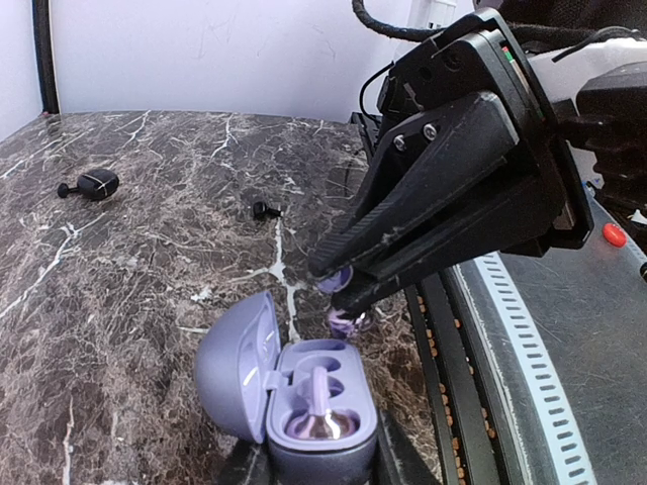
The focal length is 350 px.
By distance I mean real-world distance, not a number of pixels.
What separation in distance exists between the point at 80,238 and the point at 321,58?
54.2 centimetres

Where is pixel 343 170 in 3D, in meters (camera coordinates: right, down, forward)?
(0.038, -0.101, 0.466)

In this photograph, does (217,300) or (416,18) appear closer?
(217,300)

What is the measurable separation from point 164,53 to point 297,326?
64.4cm

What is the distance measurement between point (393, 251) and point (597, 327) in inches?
13.09

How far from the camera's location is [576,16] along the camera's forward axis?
0.098 metres

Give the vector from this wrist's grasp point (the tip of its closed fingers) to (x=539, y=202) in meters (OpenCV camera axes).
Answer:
(0.071, -0.068, 0.005)

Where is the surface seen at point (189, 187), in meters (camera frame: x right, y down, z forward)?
(-0.148, -0.067, 0.389)

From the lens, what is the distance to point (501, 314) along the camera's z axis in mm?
282

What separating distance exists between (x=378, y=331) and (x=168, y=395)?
160 millimetres

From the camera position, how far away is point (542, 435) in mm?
188

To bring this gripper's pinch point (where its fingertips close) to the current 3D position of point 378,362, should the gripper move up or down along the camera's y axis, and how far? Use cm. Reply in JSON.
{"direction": "down", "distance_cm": 3.1}

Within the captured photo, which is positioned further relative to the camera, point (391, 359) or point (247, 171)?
point (247, 171)

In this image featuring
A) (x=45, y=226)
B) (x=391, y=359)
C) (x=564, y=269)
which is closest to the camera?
(x=391, y=359)

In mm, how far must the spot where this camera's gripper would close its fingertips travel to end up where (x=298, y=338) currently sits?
155

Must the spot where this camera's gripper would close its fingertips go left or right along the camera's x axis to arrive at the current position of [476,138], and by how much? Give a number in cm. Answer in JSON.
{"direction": "right", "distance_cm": 4.5}

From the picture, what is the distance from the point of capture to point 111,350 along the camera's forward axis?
21.2cm

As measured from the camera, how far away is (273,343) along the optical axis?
0.109m

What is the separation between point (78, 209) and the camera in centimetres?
33.1

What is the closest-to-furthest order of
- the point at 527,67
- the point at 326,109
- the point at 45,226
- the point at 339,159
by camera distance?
the point at 527,67 → the point at 45,226 → the point at 339,159 → the point at 326,109

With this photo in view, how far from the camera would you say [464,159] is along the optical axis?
3.68 inches

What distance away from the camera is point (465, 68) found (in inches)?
3.69

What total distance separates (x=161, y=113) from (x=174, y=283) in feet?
1.504

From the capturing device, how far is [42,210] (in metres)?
0.321

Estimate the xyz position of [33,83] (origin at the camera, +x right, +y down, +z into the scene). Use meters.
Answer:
(-0.647, -0.370, 0.554)

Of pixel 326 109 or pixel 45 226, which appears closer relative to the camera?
pixel 45 226

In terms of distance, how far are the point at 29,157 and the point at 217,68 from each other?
399 mm
